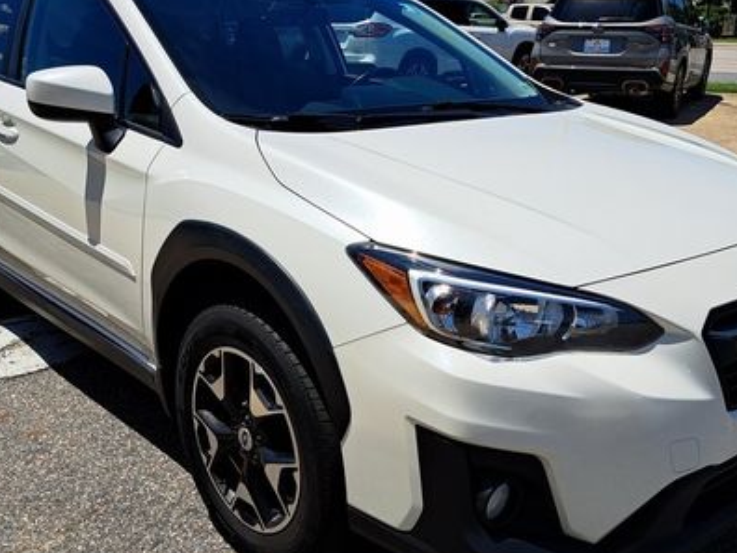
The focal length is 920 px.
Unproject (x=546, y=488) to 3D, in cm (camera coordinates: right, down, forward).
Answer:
(39, 46, 201)

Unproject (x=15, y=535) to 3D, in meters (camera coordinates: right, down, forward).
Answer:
(-1.07, 0.79, 2.79)

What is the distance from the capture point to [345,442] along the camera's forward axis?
2.17 m

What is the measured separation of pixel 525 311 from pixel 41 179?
2046mm

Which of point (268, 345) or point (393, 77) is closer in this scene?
point (268, 345)

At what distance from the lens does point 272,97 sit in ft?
9.50

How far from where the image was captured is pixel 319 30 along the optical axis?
134 inches

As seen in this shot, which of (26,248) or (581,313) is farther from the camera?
(26,248)

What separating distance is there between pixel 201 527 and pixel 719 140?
9.41 metres

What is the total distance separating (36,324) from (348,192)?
2.86 m

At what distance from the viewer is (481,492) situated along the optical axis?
202 centimetres

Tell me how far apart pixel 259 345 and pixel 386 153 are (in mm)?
636

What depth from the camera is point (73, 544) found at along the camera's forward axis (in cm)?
275

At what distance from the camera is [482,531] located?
6.66 ft

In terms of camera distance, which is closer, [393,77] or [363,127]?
[363,127]

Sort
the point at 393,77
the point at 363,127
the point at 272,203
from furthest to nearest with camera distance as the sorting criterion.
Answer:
the point at 393,77 > the point at 363,127 > the point at 272,203

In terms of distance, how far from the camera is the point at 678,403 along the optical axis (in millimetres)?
2012

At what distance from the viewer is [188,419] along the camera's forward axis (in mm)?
2746

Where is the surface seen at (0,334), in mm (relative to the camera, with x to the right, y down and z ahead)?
(-1771, 278, 4433)

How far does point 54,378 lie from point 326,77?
5.97 ft

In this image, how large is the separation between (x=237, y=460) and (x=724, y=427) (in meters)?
1.29

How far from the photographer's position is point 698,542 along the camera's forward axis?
83.4 inches

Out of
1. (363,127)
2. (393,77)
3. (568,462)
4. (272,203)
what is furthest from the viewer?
(393,77)
